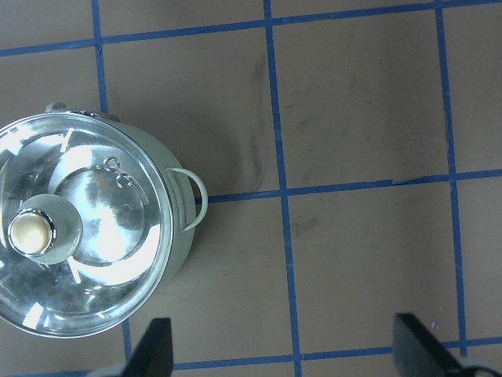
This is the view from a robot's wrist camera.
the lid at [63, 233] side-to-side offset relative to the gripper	19.1 cm left
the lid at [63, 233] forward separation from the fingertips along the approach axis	18.4 cm
